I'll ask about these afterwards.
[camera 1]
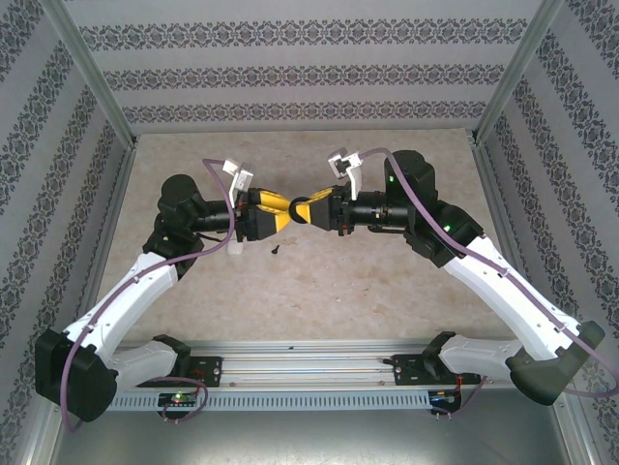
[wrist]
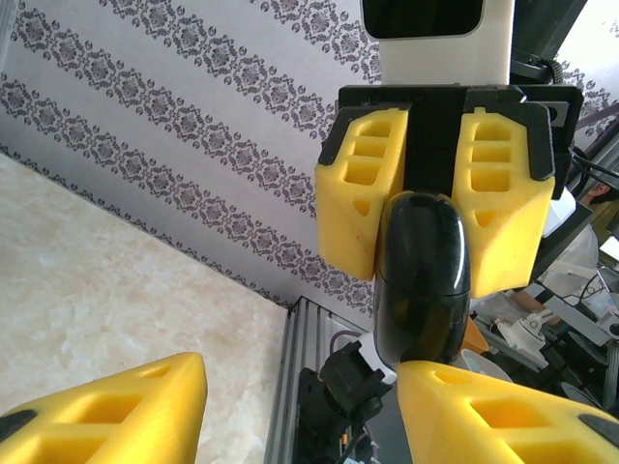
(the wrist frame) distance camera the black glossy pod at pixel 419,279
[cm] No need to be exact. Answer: Around 9 centimetres
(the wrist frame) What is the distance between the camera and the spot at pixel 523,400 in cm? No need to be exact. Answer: Around 7 centimetres
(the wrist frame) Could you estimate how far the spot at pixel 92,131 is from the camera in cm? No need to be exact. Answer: Around 72 centimetres
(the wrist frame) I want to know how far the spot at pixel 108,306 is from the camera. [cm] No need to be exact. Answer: Around 53 centimetres
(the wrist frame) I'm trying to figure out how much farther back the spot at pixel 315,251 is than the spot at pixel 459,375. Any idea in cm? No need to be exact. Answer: Around 72 centimetres
